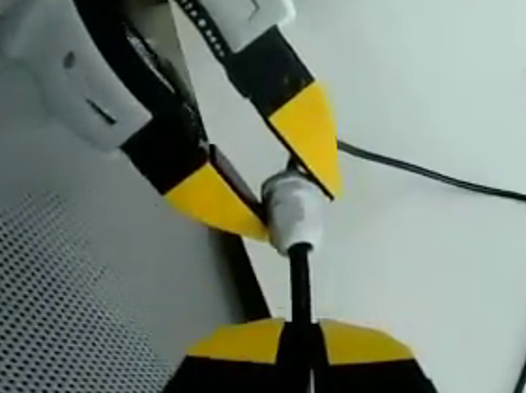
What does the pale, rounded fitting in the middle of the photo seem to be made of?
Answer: It seems to be made of plastic.
Could you tell me the width of the gland at <292, 214>?
Answer: about 2.3 cm
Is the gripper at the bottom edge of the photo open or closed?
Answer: It is closed, with its fingers brought together around a black cable.
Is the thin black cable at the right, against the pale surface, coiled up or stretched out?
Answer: Stretched out
